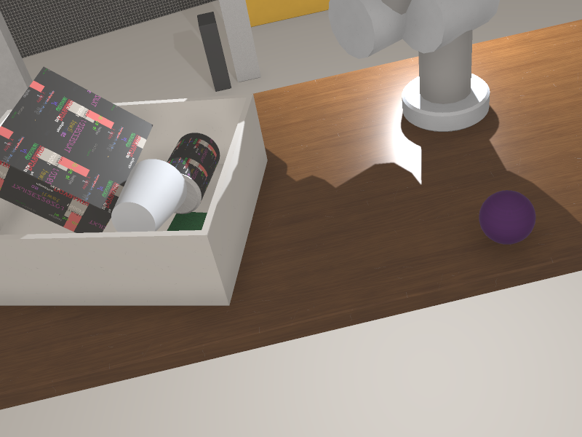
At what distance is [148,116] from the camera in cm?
100.8

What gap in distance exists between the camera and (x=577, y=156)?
937mm

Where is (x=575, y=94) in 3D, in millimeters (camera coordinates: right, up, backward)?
(450, 197, -1052)

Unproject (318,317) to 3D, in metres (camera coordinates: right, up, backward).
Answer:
(0.032, -0.117, -0.789)

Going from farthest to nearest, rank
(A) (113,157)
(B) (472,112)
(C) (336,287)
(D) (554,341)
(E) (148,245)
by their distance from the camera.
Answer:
1. (D) (554,341)
2. (B) (472,112)
3. (A) (113,157)
4. (C) (336,287)
5. (E) (148,245)

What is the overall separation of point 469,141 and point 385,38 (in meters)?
0.200

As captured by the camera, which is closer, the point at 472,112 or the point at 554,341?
the point at 472,112

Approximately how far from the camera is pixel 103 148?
897 millimetres

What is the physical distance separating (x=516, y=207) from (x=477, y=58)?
0.481 meters

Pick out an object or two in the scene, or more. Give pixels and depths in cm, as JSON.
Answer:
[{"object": "ball", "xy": [507, 217], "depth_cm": 78.7}, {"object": "cup", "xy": [149, 197], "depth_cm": 81.3}, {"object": "can", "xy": [195, 167], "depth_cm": 90.0}, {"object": "box", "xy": [68, 153], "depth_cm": 86.0}]

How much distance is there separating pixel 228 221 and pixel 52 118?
0.915 ft

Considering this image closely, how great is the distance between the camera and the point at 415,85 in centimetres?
107.8

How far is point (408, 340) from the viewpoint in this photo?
6.257 ft

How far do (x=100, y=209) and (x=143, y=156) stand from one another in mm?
242

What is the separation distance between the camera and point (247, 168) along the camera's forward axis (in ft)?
3.039

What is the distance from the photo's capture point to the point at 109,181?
86.9 centimetres

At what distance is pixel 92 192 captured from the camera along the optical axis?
844 mm
